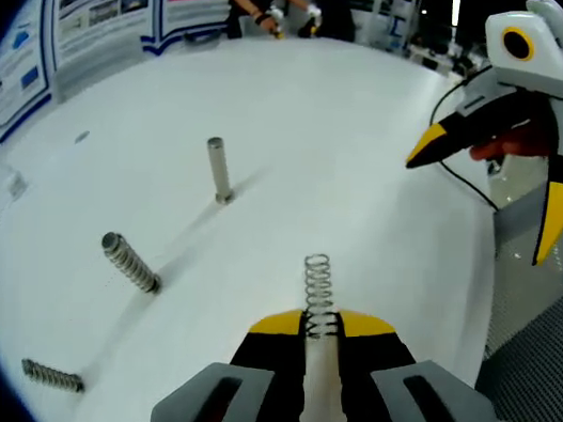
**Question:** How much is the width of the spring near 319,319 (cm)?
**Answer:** 1.7

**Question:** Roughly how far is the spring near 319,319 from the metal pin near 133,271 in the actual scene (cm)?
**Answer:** 11.4

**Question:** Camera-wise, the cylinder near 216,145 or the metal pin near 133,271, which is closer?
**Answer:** metal pin

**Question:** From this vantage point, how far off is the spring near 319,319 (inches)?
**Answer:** 4.6

